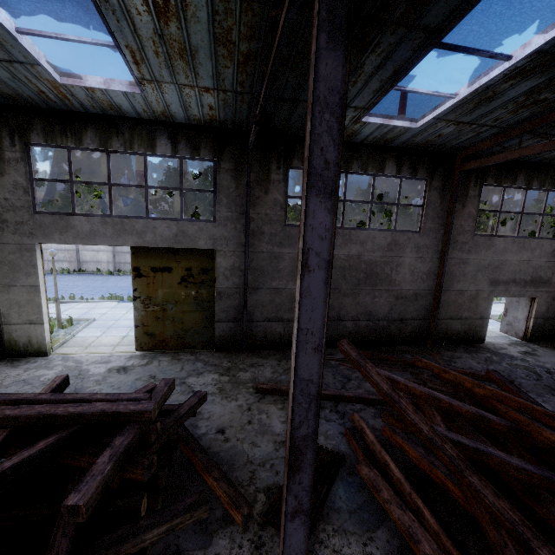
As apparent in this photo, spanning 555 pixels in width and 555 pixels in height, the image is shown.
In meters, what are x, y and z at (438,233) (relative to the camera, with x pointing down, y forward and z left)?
(-1.77, 11.20, -6.49)

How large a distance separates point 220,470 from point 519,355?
1289cm

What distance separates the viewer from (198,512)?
389 cm

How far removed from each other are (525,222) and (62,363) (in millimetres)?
56738

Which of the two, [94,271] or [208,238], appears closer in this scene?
[208,238]

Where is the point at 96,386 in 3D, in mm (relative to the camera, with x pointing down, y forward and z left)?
(3150, 8031, 5233)

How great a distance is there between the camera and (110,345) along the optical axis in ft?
35.6

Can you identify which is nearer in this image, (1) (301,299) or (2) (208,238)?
(1) (301,299)

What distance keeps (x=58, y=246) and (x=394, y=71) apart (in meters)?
28.0

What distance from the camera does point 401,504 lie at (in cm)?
444

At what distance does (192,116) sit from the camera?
8.47 meters

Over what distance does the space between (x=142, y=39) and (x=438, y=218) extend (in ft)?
35.8

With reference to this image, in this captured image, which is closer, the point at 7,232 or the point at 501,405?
the point at 501,405

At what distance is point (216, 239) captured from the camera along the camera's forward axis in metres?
9.76

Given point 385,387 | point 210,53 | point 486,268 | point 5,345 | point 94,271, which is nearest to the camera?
point 385,387

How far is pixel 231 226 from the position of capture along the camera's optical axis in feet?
32.0

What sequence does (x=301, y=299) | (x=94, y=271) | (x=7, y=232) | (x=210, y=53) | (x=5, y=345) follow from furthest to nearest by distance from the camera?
1. (x=94, y=271)
2. (x=5, y=345)
3. (x=7, y=232)
4. (x=210, y=53)
5. (x=301, y=299)

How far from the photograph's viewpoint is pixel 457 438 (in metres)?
4.82

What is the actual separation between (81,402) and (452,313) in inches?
518

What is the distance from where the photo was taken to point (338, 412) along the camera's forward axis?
24.4 ft

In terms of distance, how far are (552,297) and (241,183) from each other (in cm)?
1495

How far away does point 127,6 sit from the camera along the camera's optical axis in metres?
4.71

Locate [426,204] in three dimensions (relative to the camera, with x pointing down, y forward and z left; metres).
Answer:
(-2.87, 10.87, -5.82)
